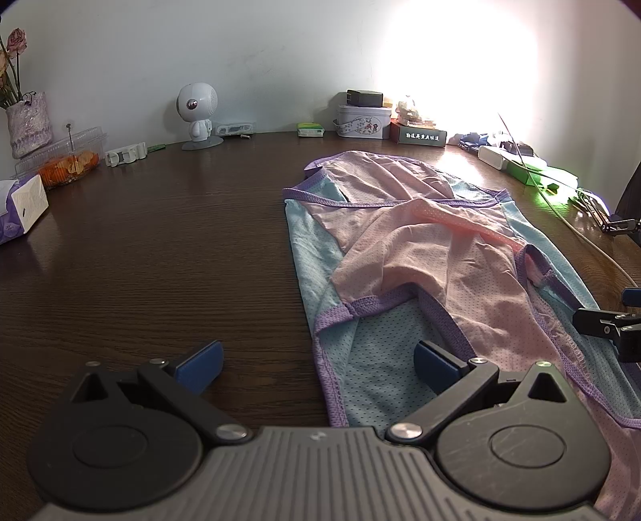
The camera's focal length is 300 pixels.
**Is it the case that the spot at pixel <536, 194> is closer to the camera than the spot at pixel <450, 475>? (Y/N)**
N

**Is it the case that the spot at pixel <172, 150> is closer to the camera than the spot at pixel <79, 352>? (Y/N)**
N

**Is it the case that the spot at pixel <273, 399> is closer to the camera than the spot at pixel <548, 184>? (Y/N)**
Y

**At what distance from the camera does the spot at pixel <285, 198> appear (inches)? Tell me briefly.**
Roughly 12 inches from the viewpoint.

